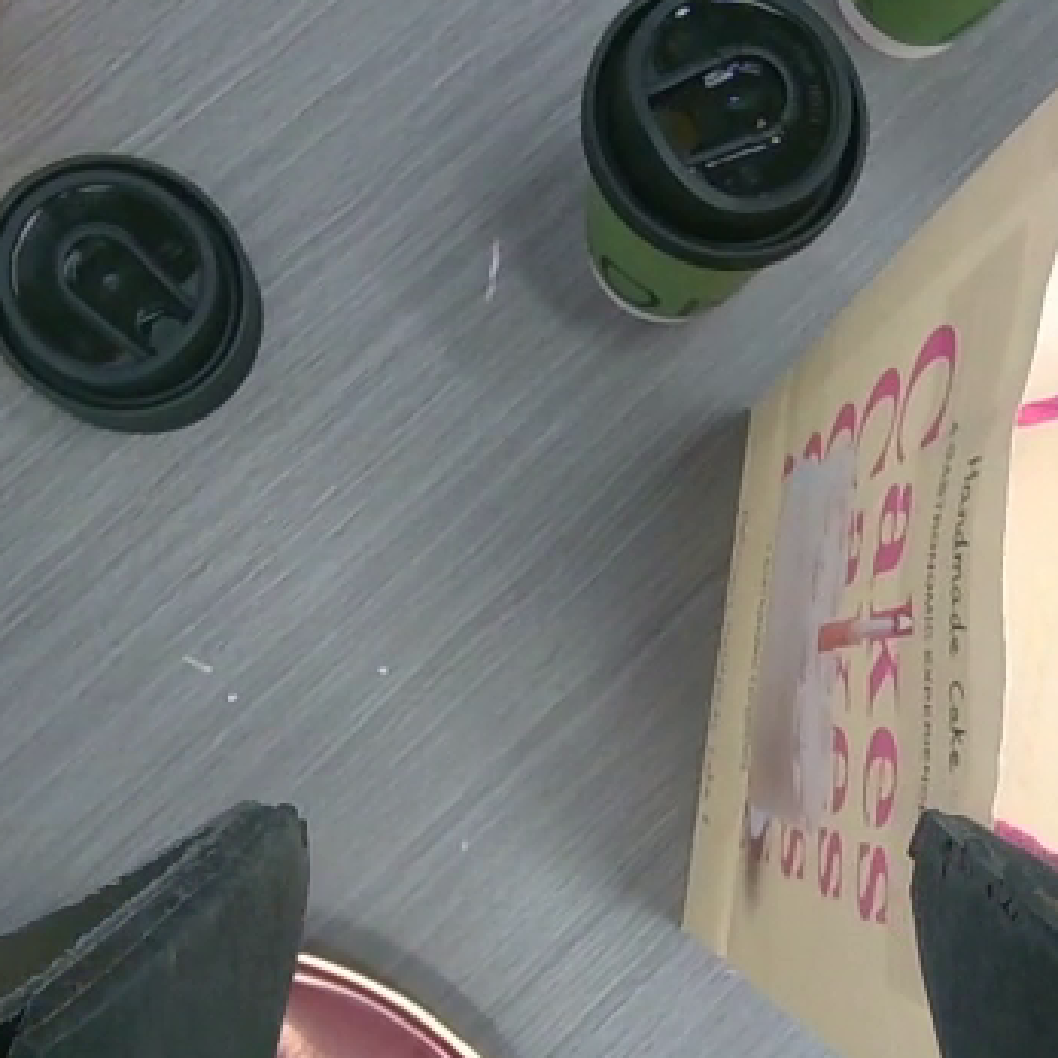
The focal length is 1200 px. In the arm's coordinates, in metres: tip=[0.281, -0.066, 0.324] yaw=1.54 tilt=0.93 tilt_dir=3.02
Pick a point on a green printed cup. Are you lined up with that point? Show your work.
Green printed cup: pixel (910, 1)
Spot straight below the gripper: (505, 773)
Offset right in the image ≈ 0.147 m
Offset up in the image ≈ 0.291 m
Image right, in the arm's axes = (cos(yaw), sin(yaw)) = (cos(1.54), sin(1.54)) = (0.031, 1.000)
Image up, in the arm's axes = (-sin(yaw), cos(yaw)) = (-1.000, 0.031)
Move = offset right × image right + offset up × image up = 0.147 × (0.031, 1.000) + 0.291 × (-1.000, 0.031) = (-0.286, 0.156) m
Target = tip + move = (0.281, -0.066) + (-0.286, 0.156) = (-0.005, 0.090) m
Distance to move = √((-0.286)² + 0.156²) = 0.326 m
Lined up (within 0.02 m)? 0.326 ≥ 0.02, so no
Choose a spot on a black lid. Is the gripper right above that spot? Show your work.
Black lid: pixel (120, 284)
Spot straight below the gripper: (505, 773)
Offset right in the image ≈ -0.132 m
Offset up in the image ≈ 0.164 m
Image right, in the arm's axes = (cos(yaw), sin(yaw)) = (cos(1.54), sin(1.54)) = (0.031, 1.000)
Image up, in the arm's axes = (-sin(yaw), cos(yaw)) = (-1.000, 0.031)
Move = offset right × image right + offset up × image up = -0.132 × (0.031, 1.000) + 0.164 × (-1.000, 0.031) = (-0.168, -0.127) m
Target = tip + move = (0.281, -0.066) + (-0.168, -0.127) = (0.113, -0.193) m
Distance to move = √((-0.168)² + (-0.127)²) = 0.211 m
Lined up (within 0.02 m)? 0.211 ≥ 0.02, so no
